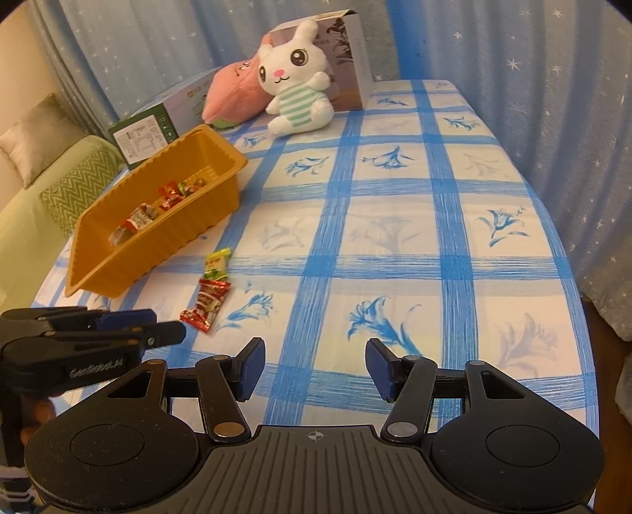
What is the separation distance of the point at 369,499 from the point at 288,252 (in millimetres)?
264

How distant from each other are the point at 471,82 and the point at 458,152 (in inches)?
14.06

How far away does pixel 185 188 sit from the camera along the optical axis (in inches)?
14.69

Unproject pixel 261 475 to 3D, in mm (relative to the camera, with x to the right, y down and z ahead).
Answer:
(-10, 36, 44)

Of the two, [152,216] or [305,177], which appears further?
[152,216]

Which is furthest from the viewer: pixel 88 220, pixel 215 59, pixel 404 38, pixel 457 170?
pixel 215 59

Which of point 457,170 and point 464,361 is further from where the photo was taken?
point 457,170

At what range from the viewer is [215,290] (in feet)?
0.886

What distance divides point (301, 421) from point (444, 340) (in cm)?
11.8

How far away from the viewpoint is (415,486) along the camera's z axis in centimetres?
4.0

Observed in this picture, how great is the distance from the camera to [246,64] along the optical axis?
0.485 meters

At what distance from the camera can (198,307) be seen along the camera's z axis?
0.257 m

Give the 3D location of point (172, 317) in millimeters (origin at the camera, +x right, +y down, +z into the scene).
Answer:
(-148, 45, 279)

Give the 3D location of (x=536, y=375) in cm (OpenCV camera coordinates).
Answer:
(15.8, 7.3, 15.9)

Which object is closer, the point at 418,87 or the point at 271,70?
the point at 271,70

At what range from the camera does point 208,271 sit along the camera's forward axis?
28.8cm

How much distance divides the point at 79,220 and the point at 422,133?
21.87 inches

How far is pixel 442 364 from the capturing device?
0.619ft

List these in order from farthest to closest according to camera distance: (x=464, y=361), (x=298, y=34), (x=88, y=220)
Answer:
(x=88, y=220)
(x=298, y=34)
(x=464, y=361)

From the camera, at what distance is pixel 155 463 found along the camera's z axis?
0.042 metres

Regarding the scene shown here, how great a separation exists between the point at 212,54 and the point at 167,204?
0.658 metres

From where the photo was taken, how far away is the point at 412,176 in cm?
31.6

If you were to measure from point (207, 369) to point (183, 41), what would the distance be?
99.0 centimetres
